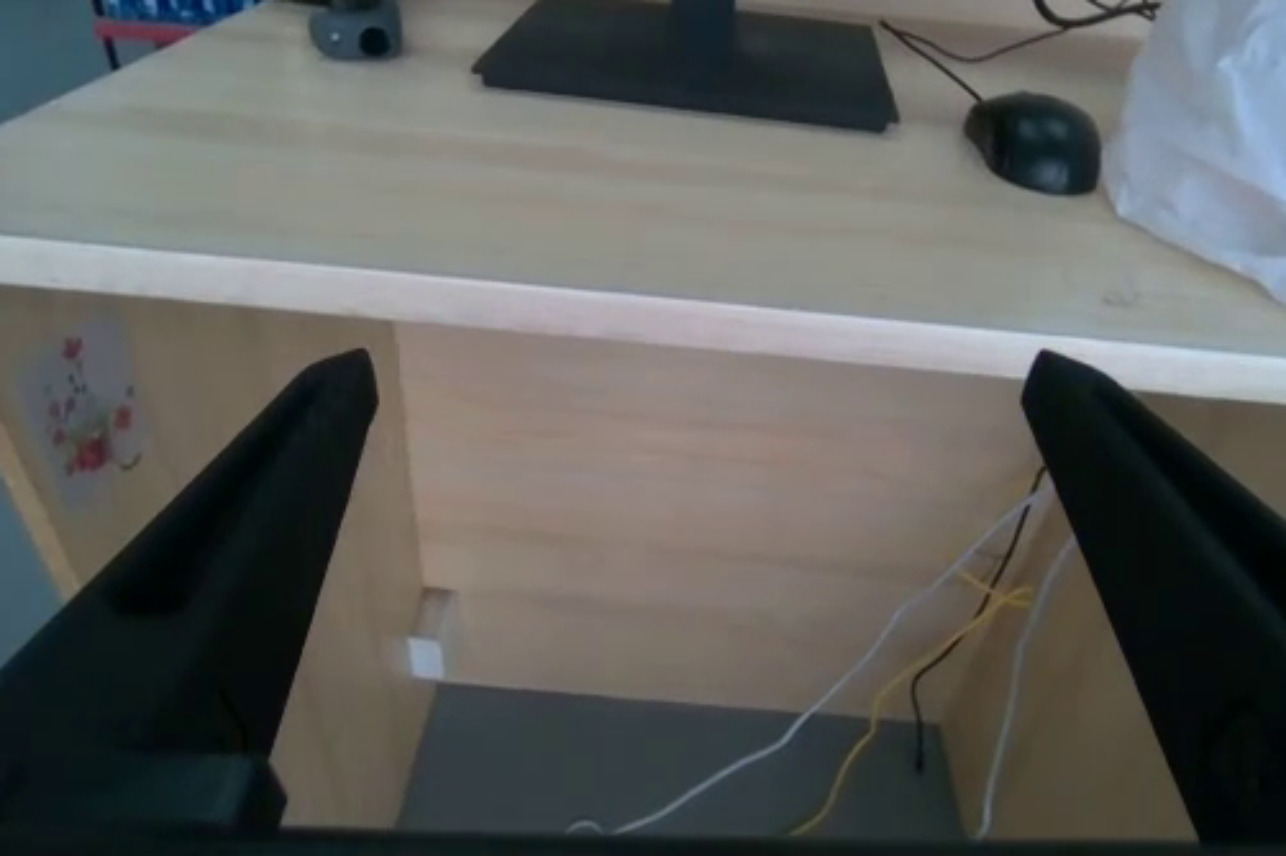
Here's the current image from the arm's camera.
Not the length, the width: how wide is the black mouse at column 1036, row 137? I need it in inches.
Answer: My estimate is 2.6 inches.
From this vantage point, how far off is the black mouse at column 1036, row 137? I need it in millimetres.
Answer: 383 millimetres from the camera.
